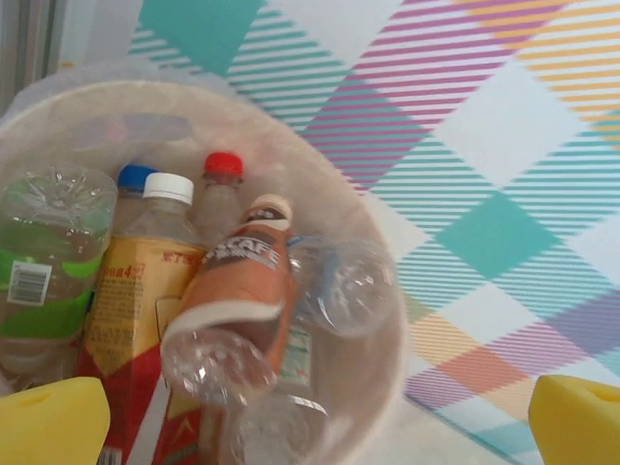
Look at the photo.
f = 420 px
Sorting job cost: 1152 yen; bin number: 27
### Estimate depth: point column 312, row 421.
~24.2 cm.

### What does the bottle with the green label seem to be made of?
Clear plastic

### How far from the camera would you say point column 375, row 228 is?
~32.6 cm.

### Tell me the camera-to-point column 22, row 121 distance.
~21.6 cm.

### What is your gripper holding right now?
Your gripper isn't holding anything; its yellow fingers are apart with nothing gripped between them.

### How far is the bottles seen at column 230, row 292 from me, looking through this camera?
~20.3 cm.

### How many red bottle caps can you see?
You can see one red bottle cap.

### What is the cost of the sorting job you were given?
The sorting job costs 1152 yen.

